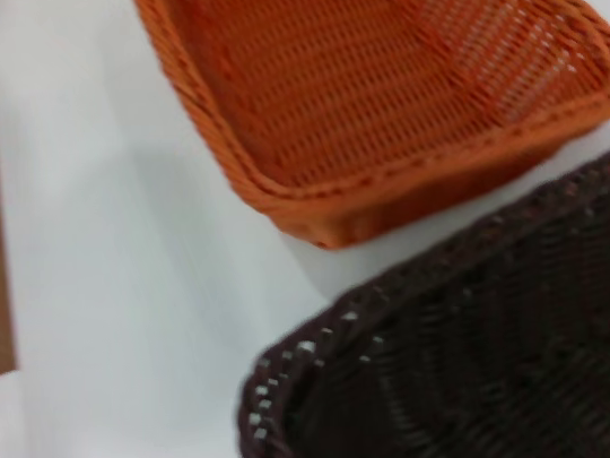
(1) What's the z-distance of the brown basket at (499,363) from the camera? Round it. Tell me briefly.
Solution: Depth: 0.31 meters.
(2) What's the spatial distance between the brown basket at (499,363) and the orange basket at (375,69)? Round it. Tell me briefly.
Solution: About 0.20 meters, straight-line.
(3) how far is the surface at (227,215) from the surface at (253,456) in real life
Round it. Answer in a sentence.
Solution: That's roughly 0.19 meters.
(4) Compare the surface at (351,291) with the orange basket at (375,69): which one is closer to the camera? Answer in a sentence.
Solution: The surface at (351,291) is nearer the lens.
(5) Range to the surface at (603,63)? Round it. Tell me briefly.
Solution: Roughly 0.32 meters.
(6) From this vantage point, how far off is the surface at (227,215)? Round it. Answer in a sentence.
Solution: It's roughly 0.39 meters from the lens.
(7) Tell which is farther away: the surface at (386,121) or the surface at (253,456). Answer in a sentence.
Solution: That's the surface at (386,121).
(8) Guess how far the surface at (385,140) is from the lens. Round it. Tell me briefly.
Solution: Roughly 0.39 meters from the viewpoint.
